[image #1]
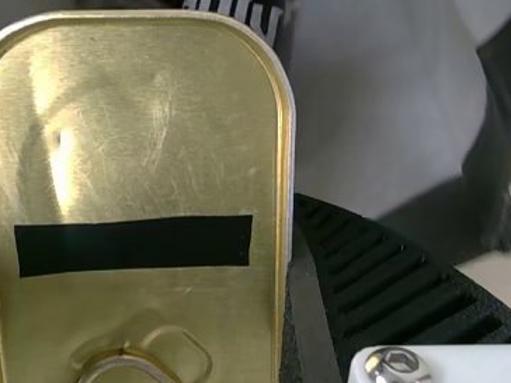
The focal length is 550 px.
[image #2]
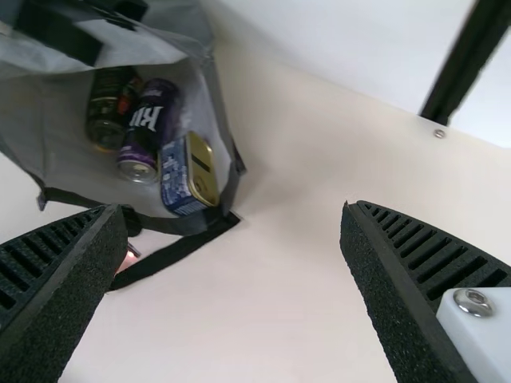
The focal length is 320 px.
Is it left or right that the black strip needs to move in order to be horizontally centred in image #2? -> left
